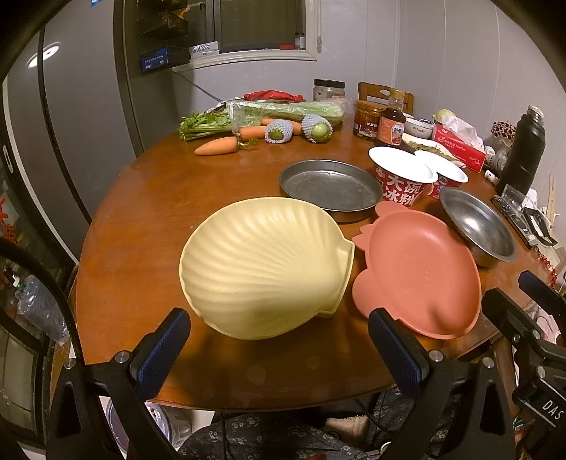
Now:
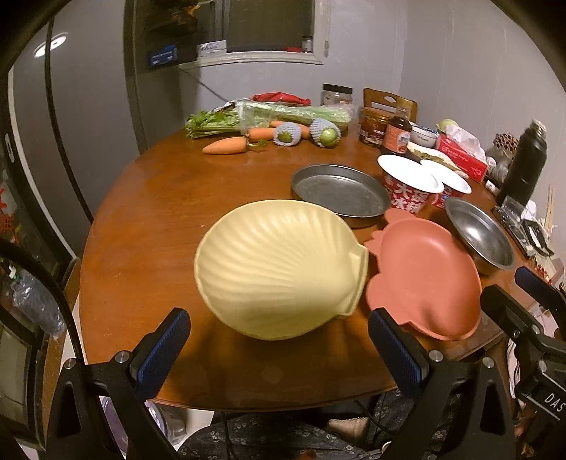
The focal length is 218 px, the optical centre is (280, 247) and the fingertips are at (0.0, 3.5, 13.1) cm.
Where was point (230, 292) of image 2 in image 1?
[215, 293]
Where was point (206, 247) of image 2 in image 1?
[191, 248]
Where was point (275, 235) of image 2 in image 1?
[261, 233]
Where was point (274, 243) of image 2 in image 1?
[261, 242]
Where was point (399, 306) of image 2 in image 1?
[394, 304]
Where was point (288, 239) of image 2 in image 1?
[275, 236]
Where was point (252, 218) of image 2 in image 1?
[238, 217]
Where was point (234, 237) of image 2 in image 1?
[219, 237]
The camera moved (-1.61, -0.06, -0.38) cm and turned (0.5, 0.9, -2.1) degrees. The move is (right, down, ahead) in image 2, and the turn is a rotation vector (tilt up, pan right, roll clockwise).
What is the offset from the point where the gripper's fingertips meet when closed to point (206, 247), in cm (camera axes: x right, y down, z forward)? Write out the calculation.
Match in image 1: (191, 248)
Lens distortion: too large to triangulate
Estimated depth ≈ 18.2 cm
Right of the camera ≈ -6.5 cm
Down from the camera ≈ 0.1 cm
From the fingertips = (right, down, depth) - fingertips = (-6.5, 0.1, 18.2) - (0.0, 3.5, 13.1) = (-6.5, -3.4, 5.1) cm
Is that point where the fingertips would close? no
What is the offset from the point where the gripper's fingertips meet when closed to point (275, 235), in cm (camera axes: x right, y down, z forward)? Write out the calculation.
Match in image 1: (261, 233)
Lens distortion: small
Corrected for the turn = (261, 233) rotated by (-0.5, -0.9, 2.1) degrees = (258, 234)
Parallax in x = 258 - 275 = -17 px
Pixels from centre = 258 - 280 = -22 px
Depth = (focal length × move right - pixels from centre × move ahead) / parallax = (218 × (-1.61) - (-22) × (-0.38)) / (-17) = (-350.98 - 8.36) / (-17) = -359.34 / (-17) = 21.1 cm
Right of the camera = (x - centre x) × depth / focal length = (275 - 280) × 21.1 / 218 = -0.5 cm
Down from the camera = (y - centre y) × depth / focal length = (235 - 247) × 21.1 / 218 = -1.2 cm
From the fingertips = (right, down, depth) - fingertips = (-0.5, -1.2, 21.1) - (0.0, 3.5, 13.1) = (-0.5, -4.7, 8.0) cm
Is that point where the fingertips would close? no
